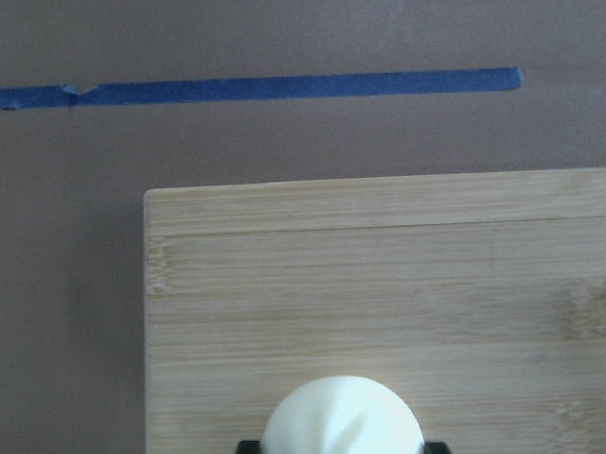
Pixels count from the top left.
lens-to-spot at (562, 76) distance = 7.5 inches.
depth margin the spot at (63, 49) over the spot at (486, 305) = 1.2 inches.
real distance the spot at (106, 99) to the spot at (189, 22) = 2.0 inches.
